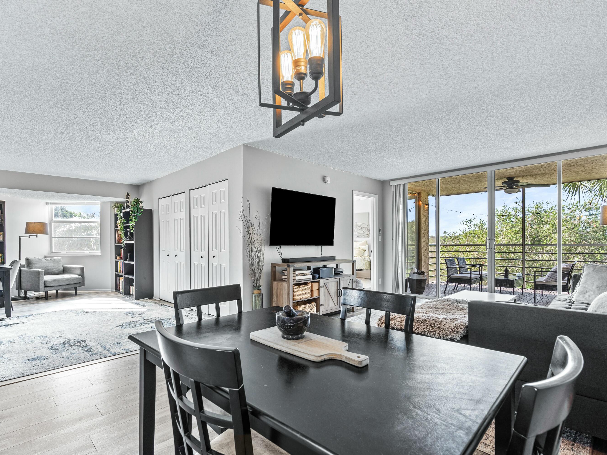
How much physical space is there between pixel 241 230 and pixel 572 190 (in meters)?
4.87

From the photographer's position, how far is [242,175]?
4502 millimetres

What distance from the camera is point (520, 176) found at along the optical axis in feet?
18.0

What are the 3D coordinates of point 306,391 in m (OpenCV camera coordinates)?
(0.01, 0.49, 0.99)

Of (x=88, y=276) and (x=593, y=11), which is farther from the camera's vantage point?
(x=88, y=276)

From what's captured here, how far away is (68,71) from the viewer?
8.25 ft

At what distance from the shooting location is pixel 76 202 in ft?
25.7

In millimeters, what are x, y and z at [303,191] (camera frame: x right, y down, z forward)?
(2, -586, 5363)

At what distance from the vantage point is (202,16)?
192cm

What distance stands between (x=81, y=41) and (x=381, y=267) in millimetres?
5989

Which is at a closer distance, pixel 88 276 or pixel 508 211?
pixel 508 211

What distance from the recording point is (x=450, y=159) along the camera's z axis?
17.3 ft

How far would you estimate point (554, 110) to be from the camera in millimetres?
3308

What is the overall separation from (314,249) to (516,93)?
3474 millimetres

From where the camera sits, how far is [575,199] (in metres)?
4.84

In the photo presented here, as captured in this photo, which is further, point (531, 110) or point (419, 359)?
point (531, 110)

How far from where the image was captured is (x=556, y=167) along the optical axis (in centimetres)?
498

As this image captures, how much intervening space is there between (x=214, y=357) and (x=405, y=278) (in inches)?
247

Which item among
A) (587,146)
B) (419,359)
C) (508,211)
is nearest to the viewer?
(419,359)

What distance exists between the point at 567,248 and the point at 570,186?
92 cm

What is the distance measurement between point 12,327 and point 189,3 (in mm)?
4945

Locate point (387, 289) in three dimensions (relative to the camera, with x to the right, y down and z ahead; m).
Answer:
(1.74, 1.29, 6.83)

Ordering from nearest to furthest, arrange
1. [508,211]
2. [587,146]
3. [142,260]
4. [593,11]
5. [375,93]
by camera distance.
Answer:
[593,11], [375,93], [587,146], [508,211], [142,260]
